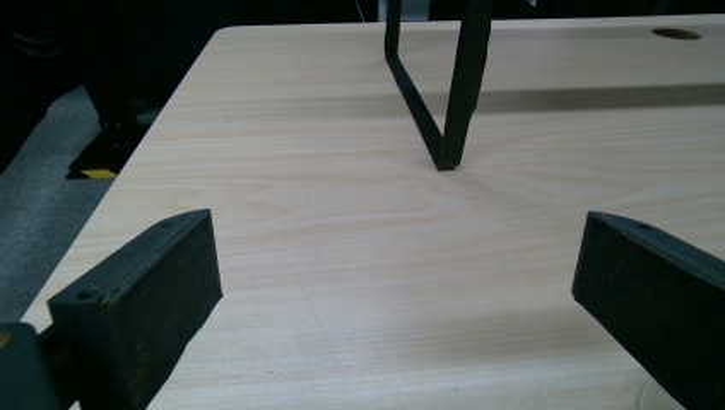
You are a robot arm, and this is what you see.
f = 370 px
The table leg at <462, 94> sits 187 millimetres from the camera.
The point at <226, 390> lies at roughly 124 millimetres from the camera.
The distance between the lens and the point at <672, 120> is 271 millimetres.
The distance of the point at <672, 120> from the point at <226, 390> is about 335 millimetres.
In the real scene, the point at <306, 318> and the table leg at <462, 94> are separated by 131 millimetres, point to point.
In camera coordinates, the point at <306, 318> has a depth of 145 millimetres.
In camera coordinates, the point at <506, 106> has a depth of 288 millimetres.
